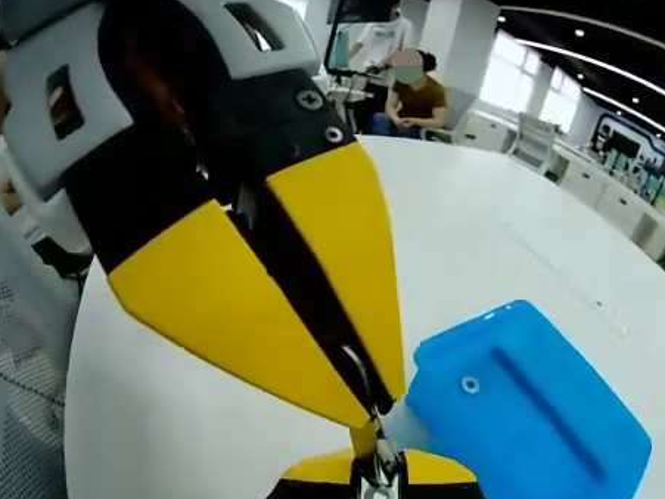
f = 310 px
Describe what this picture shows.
A gripper with yellow-tipped jaws holds something shiny and metallic over a white table with a blue object on it, while people and office furniture are visible in the background.
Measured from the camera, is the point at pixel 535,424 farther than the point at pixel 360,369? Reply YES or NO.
YES.
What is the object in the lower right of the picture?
It is a blue, plastic-looking item with a dark slot or groove across it and a small pale ring on it.
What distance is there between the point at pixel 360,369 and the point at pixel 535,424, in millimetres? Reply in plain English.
In the real scene, the point at pixel 360,369 and the point at pixel 535,424 are separated by 216 mm, point to point.
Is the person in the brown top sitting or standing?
The person in the brown top is sitting.
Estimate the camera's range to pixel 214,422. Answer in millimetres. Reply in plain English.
Pixel 214,422 appears at a camera distance of 164 mm.
